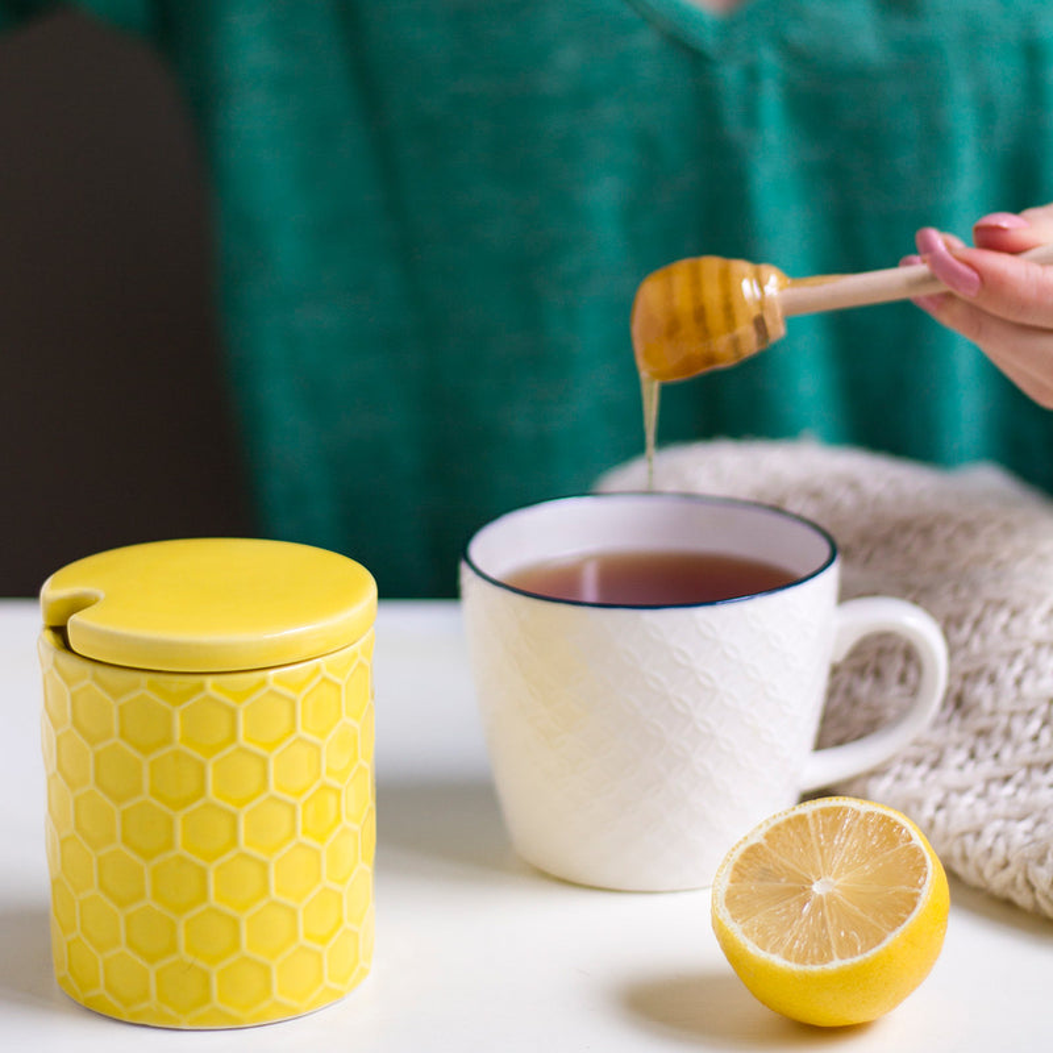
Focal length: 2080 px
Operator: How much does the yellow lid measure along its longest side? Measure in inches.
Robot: around 3.0 inches
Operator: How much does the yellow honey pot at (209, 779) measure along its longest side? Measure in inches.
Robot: around 4.4 inches
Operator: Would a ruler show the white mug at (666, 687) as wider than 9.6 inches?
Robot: no
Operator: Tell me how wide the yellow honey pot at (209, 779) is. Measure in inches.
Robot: around 2.9 inches
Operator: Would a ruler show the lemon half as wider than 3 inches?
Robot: no
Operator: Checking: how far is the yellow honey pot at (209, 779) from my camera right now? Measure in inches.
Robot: around 18.3 inches
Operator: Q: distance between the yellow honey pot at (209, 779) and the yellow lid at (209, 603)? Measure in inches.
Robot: around 1.6 inches
